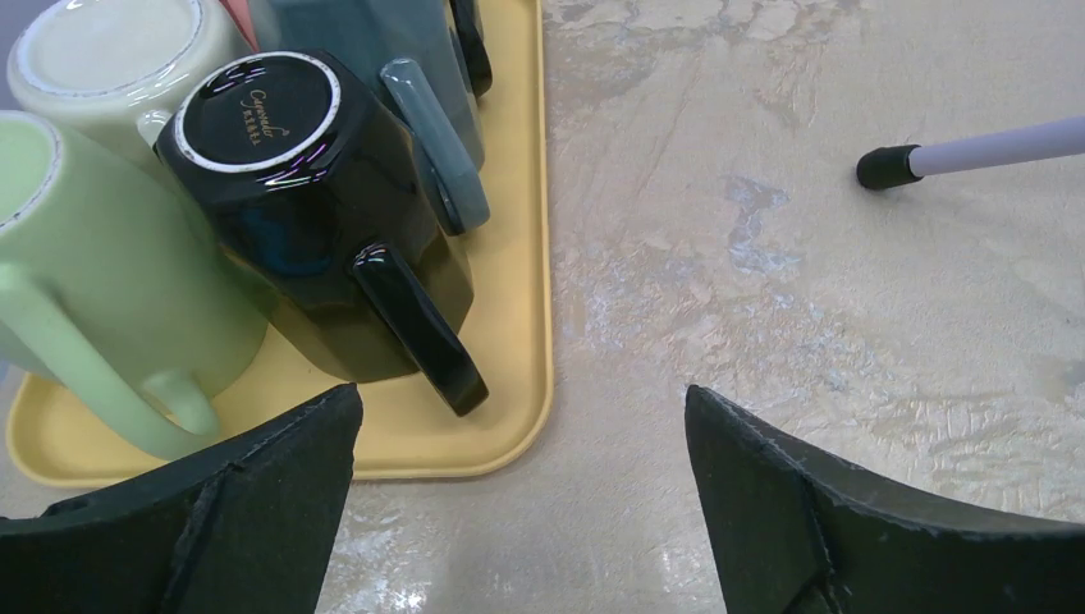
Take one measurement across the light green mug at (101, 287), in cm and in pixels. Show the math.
Real span ≈ 7.7 cm
Endpoints: (51, 378), (160, 182)
Span in pixels = √((160 - 51)² + (378 - 182)²) = 224 px
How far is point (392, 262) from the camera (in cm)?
17.0
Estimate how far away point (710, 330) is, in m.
0.242
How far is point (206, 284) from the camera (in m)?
0.210
